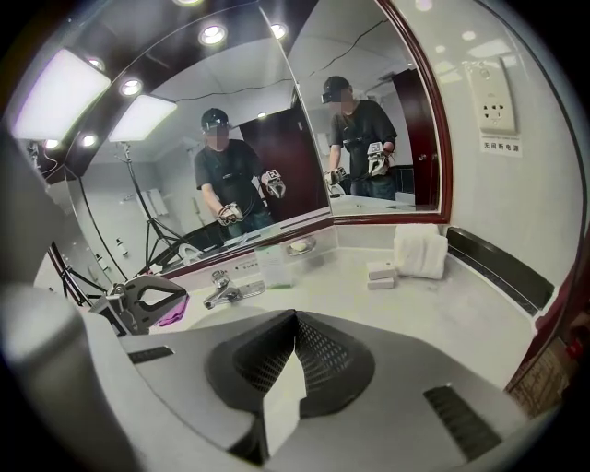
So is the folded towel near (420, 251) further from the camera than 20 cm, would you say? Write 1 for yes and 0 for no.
1
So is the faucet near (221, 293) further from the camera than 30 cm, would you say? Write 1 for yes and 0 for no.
1
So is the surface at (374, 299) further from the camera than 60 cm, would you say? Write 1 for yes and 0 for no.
0
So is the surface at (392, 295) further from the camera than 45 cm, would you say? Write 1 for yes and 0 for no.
0
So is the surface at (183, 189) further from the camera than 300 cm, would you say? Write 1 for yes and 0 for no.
0
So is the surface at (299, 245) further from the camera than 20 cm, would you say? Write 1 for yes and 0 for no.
1
